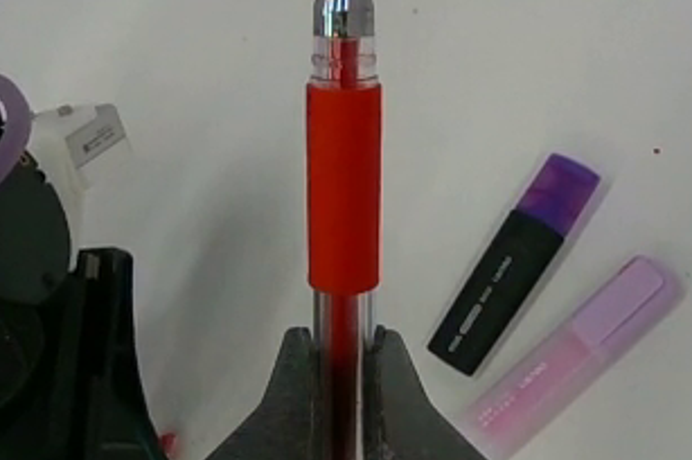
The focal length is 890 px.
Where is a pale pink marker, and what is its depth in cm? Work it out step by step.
Pixel: (573, 343)
Edges: (550, 332), (594, 380)
Span in the image = √((594 − 550)² + (380 − 332)²) = 65 px
Real span ≈ 2.6 cm
Distance = focal length × real span ÷ span in the image = 890 × 2.6 ÷ 65 = 35.6 cm
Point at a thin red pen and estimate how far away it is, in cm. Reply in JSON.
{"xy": [343, 172], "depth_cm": 11.7}
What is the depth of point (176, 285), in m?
0.448
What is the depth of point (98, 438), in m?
0.325
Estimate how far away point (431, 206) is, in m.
0.419
